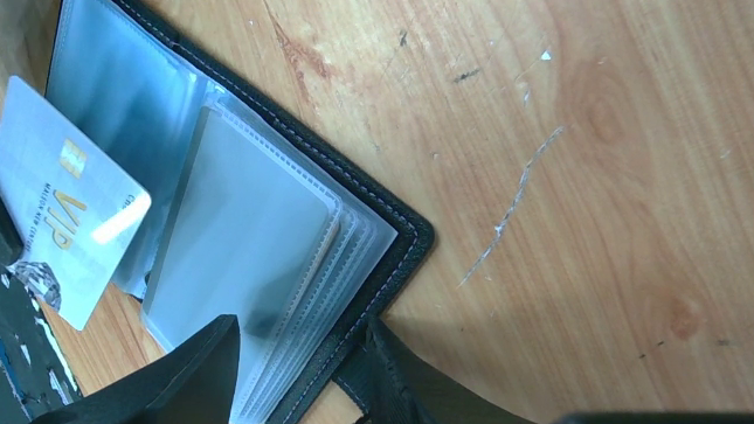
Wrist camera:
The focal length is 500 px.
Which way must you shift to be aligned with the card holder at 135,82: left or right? left
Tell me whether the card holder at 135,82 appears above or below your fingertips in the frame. above
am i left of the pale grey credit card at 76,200 no
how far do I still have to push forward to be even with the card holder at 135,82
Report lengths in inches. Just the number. 2.7
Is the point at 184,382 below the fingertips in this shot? yes
